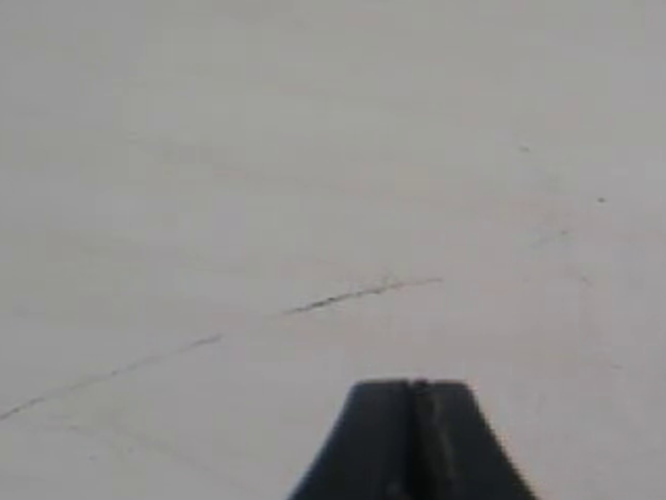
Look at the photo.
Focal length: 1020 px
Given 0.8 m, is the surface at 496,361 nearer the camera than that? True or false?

true

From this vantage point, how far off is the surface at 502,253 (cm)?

Roughly 41 cm.

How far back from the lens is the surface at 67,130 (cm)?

Looks like 43 cm.

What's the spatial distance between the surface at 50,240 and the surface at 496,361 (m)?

About 0.17 m, straight-line.

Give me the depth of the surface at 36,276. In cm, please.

The camera is 37 cm from the surface at 36,276.

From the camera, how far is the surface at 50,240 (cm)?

Depth: 38 cm.

